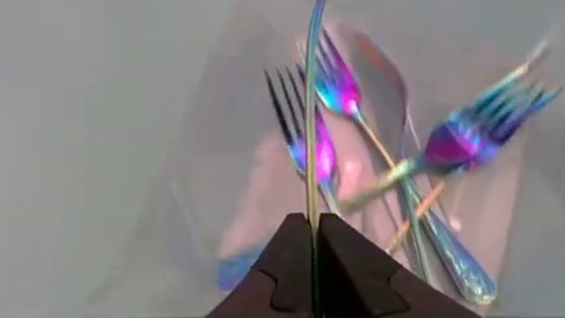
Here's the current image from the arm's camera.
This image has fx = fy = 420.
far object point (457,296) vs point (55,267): Point (55,267)
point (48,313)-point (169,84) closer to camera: Point (48,313)
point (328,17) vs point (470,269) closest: Point (470,269)
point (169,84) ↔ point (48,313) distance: 17 cm
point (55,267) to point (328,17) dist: 24 cm
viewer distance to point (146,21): 31 cm
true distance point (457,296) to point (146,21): 28 cm
